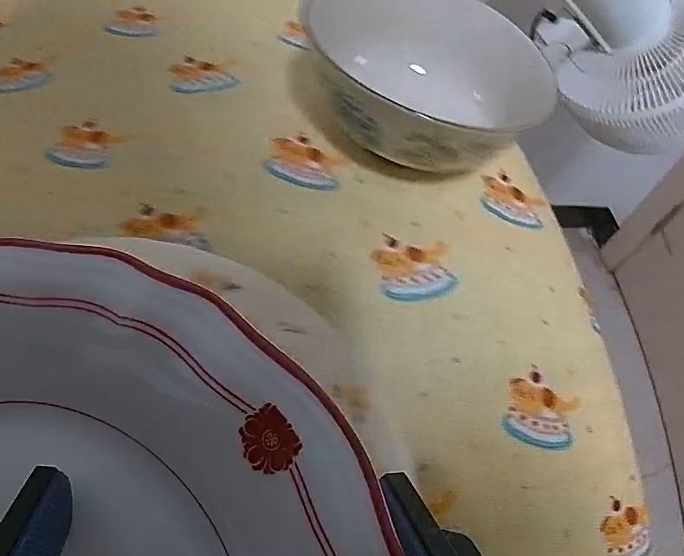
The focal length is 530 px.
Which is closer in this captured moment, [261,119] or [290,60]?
[261,119]

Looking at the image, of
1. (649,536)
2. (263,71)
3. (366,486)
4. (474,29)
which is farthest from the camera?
(263,71)

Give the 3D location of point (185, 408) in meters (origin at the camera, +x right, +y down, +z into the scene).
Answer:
(-0.031, 0.026, 0.101)

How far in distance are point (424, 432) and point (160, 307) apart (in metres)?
0.143

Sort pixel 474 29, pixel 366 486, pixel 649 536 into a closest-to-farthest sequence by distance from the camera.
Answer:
pixel 366 486 < pixel 649 536 < pixel 474 29

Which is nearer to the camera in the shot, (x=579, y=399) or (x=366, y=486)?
(x=366, y=486)

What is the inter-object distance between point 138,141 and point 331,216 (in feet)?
0.352

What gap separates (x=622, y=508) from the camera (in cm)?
21.3

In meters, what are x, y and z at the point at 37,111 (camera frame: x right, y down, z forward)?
(-0.167, -0.102, 0.260)

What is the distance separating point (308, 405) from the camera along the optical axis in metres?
0.096

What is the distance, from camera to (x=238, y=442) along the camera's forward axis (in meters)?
0.098

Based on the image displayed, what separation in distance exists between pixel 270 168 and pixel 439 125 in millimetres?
95

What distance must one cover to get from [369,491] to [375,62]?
0.798ft

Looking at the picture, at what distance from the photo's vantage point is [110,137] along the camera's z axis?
25.8cm

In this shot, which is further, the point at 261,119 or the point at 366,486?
the point at 261,119

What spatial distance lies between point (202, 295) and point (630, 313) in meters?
1.351

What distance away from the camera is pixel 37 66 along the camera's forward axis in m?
0.279

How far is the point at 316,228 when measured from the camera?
251 mm

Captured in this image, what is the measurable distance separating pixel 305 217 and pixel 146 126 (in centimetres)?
10.1

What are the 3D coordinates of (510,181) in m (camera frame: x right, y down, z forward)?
(0.099, -0.057, 0.297)

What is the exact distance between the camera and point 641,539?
0.208 m

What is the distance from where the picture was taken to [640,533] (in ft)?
0.686

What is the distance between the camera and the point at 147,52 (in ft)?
0.975
